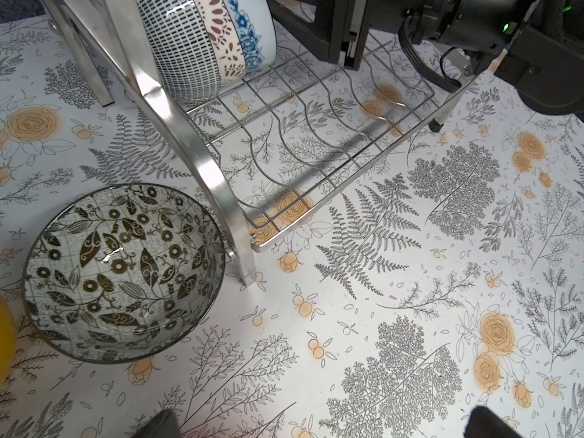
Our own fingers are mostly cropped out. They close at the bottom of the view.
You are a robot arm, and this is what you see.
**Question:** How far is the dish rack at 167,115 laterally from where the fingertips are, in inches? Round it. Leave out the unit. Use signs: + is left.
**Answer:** 3

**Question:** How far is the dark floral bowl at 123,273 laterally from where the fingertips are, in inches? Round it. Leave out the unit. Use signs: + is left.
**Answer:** 6

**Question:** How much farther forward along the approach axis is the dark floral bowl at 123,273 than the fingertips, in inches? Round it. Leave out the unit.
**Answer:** 6

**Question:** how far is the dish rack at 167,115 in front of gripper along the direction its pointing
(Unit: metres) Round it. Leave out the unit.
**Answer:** 0.10

